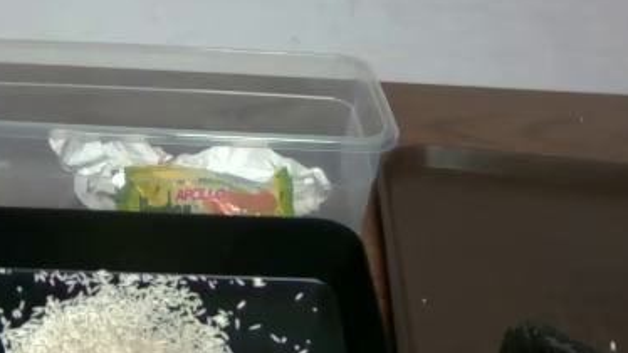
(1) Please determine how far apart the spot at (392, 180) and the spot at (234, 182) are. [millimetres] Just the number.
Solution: 166
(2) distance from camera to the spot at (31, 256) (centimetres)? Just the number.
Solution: 31.7
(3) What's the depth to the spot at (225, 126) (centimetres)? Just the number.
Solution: 43.0
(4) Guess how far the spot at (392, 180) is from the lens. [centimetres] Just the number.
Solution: 45.5
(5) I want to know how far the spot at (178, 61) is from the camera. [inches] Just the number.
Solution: 16.0
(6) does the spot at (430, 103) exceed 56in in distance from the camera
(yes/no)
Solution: No
